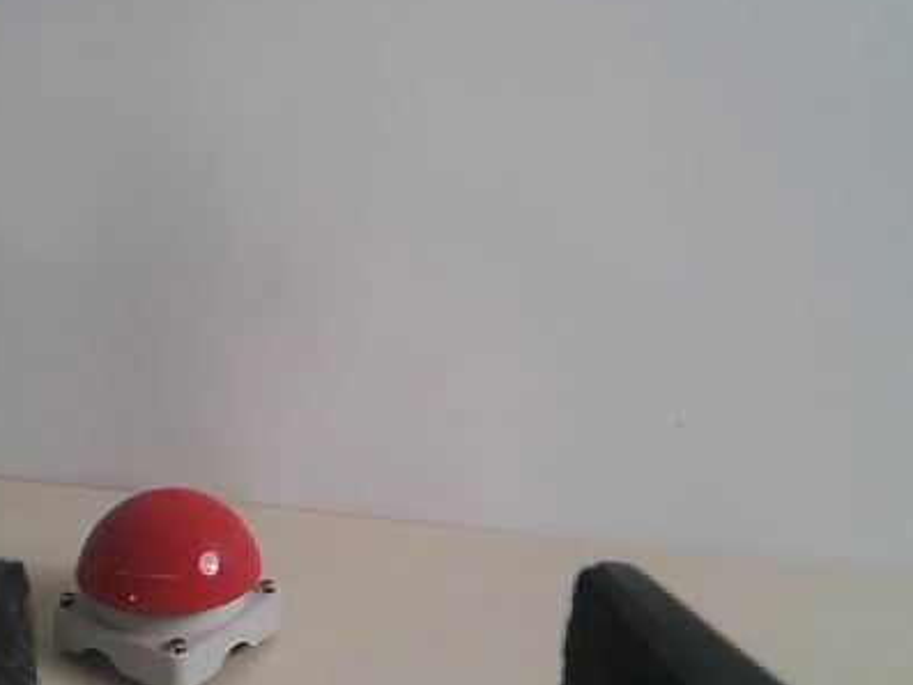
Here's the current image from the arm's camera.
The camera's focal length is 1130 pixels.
Compute the lateral displacement of the red button located at <173, 550> from the center of the fingertips. Answer: 5.4 cm left.
Tell me the along-axis distance from the gripper's tips to the red button located at <173, 550>. Answer: 35.8 cm.
